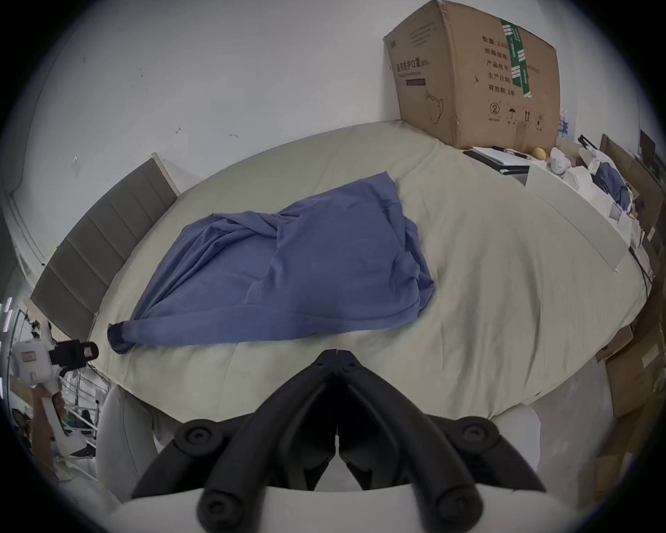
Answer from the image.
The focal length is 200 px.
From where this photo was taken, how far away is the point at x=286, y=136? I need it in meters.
0.942 m
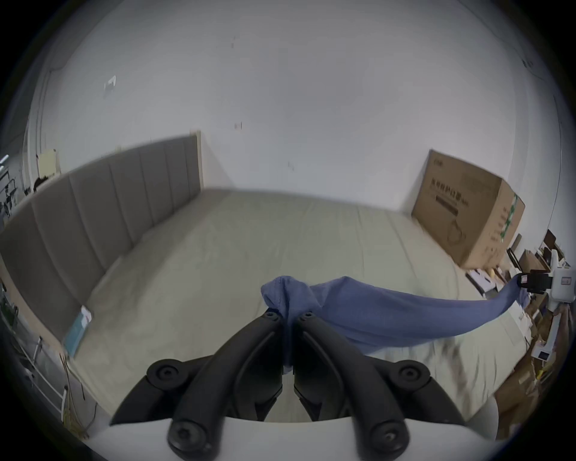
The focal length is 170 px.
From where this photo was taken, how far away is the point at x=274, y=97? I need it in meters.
0.758 m
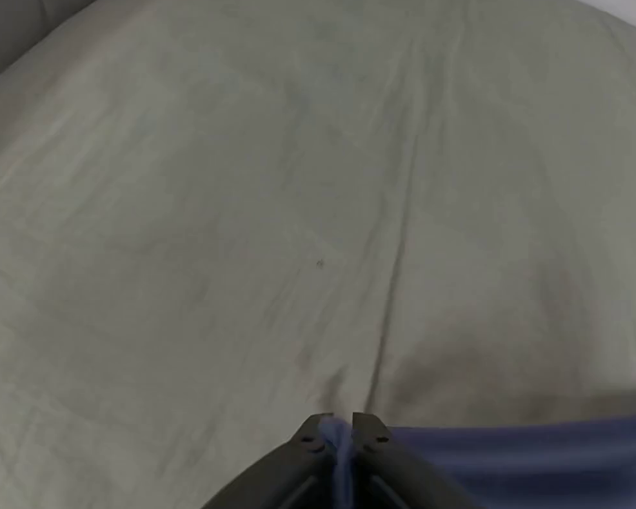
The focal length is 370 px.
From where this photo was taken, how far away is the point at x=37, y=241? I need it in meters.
0.192 m
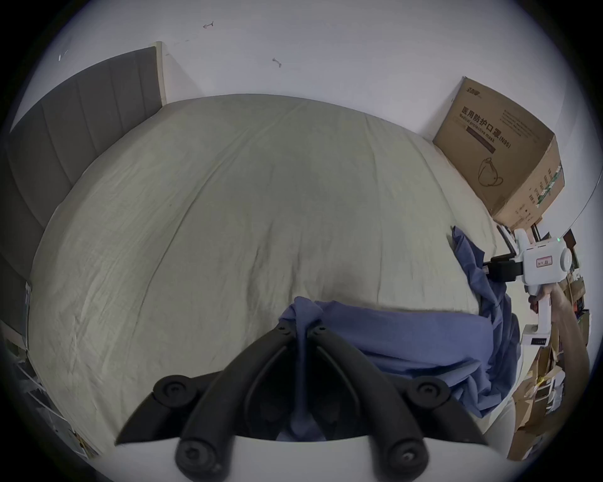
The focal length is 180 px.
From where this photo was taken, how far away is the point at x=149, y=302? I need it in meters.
0.139 m
